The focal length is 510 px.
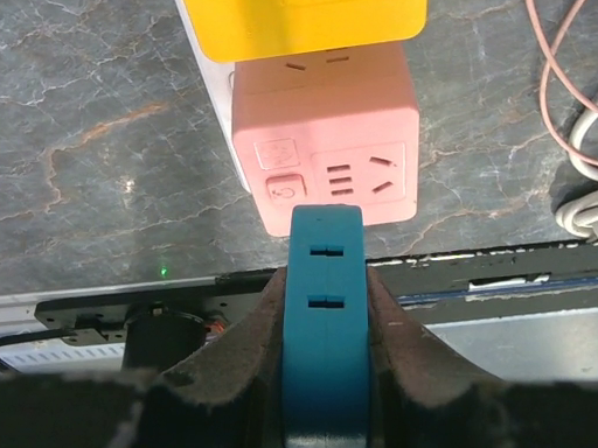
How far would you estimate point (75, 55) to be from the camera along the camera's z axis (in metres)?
0.234

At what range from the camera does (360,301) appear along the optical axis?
0.350ft

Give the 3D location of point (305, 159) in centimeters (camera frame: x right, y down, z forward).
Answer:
(0.2, -2.1, 16.5)

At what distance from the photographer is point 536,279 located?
421 millimetres

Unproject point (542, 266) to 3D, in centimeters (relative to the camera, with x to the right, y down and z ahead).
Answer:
(20.1, 3.5, 40.4)

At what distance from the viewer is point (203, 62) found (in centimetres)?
23.7

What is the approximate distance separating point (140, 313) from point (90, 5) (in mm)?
253

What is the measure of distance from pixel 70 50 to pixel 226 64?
0.069 meters

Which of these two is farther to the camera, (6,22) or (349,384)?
(6,22)

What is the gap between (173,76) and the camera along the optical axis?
0.245 m

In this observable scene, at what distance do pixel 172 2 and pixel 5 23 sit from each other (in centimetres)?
7.2

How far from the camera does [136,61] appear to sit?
0.777 ft

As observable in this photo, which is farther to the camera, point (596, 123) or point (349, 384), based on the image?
point (596, 123)

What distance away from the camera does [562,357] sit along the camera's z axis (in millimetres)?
577

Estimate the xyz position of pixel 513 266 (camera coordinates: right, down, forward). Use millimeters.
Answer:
(176, 35, 403)

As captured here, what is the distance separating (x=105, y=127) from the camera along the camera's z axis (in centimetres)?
26.9

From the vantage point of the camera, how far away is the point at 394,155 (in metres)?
0.165

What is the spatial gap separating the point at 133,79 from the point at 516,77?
191 millimetres

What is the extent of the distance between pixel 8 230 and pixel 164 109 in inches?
6.13

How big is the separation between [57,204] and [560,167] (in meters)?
0.313

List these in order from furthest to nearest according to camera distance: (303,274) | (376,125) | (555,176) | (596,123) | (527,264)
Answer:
1. (527,264)
2. (555,176)
3. (596,123)
4. (376,125)
5. (303,274)

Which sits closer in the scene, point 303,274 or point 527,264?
point 303,274

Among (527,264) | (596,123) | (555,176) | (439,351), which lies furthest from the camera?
(527,264)
